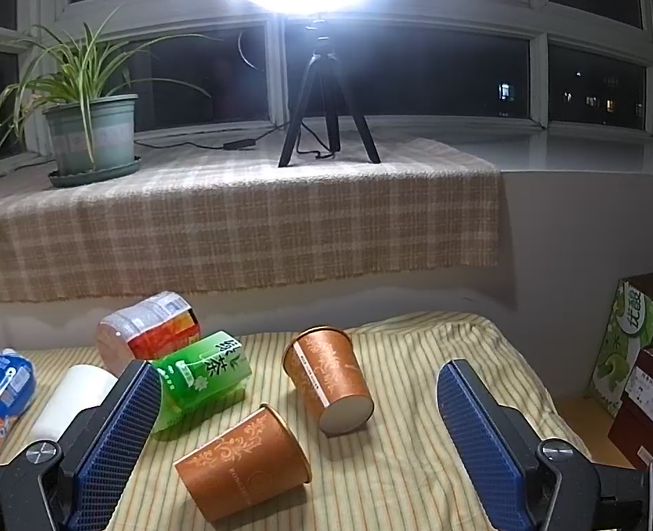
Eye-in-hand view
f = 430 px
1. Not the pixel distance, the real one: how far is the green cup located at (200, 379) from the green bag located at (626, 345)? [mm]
about 694 millimeters
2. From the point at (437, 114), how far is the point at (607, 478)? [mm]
about 1372 millimeters
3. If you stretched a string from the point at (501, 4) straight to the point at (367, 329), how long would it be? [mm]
about 1259 millimeters
